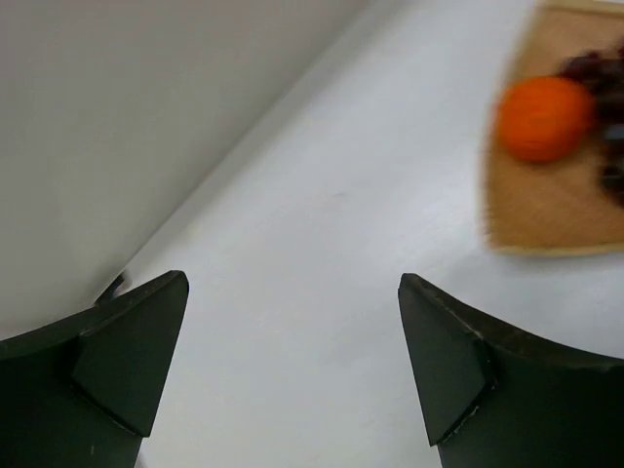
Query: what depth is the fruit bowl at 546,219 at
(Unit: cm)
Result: 31.6
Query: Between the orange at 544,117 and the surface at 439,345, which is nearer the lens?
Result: surface at 439,345
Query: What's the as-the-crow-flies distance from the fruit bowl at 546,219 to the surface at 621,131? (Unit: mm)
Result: 82
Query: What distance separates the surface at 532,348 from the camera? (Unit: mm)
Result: 74
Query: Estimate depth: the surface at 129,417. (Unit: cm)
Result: 10.5
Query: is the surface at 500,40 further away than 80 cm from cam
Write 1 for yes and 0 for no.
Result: 0
